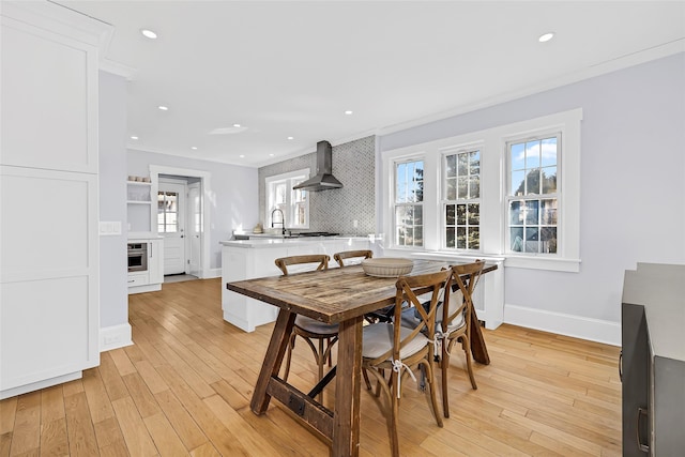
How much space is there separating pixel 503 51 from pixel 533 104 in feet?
3.20

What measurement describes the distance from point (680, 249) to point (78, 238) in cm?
464

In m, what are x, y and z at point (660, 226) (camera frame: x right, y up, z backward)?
(2.68, 0.02, -2.64)

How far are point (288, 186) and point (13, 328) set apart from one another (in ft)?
16.4

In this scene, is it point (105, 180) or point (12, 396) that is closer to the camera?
point (12, 396)

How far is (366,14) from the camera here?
2199mm

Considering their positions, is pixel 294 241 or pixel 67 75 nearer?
pixel 67 75

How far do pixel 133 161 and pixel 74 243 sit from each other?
421 centimetres

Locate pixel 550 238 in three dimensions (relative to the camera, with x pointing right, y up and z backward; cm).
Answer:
(219, -10, -330)

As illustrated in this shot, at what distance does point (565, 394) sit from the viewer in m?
2.08

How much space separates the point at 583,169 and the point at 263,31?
3.13 meters

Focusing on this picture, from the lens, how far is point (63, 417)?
6.05 ft

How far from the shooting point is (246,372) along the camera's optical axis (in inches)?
94.8

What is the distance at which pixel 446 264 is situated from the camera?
2.74m

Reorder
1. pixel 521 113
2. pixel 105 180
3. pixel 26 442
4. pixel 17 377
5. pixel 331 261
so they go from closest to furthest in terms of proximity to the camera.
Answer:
pixel 26 442
pixel 17 377
pixel 105 180
pixel 521 113
pixel 331 261

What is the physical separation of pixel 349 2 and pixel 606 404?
10.0 ft

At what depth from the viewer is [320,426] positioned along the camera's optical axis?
1548 millimetres

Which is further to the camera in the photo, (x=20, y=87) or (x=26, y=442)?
(x=20, y=87)

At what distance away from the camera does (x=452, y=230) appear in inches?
161

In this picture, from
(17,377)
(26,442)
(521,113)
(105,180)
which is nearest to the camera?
(26,442)

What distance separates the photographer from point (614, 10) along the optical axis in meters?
2.15

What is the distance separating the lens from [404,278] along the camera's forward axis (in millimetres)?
1441

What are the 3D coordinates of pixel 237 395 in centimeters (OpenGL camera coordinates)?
(-70, -111, -209)
